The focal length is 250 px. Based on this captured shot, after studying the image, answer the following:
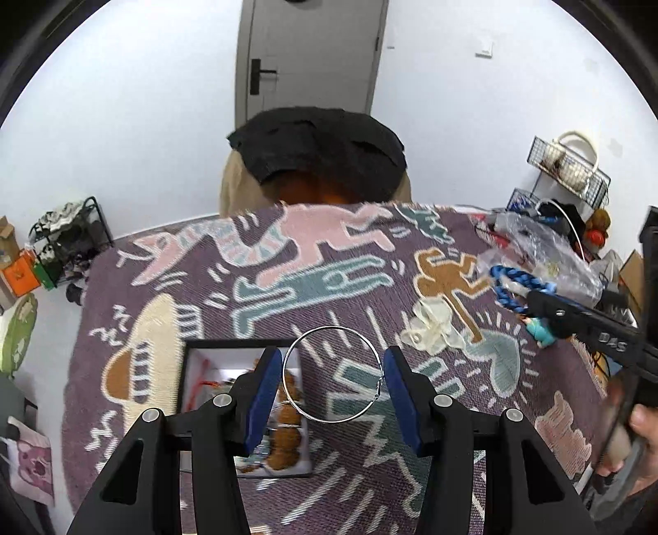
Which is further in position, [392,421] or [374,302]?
[374,302]

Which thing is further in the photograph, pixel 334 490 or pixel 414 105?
pixel 414 105

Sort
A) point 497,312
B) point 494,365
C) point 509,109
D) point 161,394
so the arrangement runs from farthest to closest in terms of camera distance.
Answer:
1. point 509,109
2. point 497,312
3. point 494,365
4. point 161,394

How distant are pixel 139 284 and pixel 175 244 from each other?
89mm

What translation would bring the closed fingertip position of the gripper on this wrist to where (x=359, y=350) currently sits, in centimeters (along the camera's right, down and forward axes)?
(3.1, 3.6, 14.4)

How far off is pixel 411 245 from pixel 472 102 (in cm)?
89.6

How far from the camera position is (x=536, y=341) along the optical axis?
0.303m

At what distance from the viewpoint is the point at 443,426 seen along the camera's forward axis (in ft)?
0.211

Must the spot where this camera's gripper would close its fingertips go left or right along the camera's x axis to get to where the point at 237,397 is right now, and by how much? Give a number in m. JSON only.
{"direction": "left", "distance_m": 0.032}

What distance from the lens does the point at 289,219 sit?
40.1 centimetres

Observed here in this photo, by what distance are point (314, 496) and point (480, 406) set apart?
0.203 meters

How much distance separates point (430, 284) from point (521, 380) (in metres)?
0.200

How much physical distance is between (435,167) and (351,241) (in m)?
0.970

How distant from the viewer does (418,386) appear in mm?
86

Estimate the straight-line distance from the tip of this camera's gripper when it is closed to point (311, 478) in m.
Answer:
0.141

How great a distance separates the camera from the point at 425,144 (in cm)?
108.9

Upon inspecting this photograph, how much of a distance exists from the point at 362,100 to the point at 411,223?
1424 millimetres

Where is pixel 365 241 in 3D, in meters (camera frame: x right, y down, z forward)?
(0.057, -0.076, 0.419)

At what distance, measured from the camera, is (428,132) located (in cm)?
103.8

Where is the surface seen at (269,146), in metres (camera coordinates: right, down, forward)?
(-0.142, -0.322, 0.506)

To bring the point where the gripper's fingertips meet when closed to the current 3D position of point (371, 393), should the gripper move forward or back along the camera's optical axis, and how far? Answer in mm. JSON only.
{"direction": "forward", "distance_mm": 109}

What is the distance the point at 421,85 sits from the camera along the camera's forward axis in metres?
0.944

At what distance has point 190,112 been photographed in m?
1.021

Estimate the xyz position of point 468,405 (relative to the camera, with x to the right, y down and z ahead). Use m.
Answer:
(0.154, 0.134, 0.232)

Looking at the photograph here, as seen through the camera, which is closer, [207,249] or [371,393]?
[371,393]

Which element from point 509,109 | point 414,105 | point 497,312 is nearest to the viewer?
point 497,312

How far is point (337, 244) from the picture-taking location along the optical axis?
0.404m
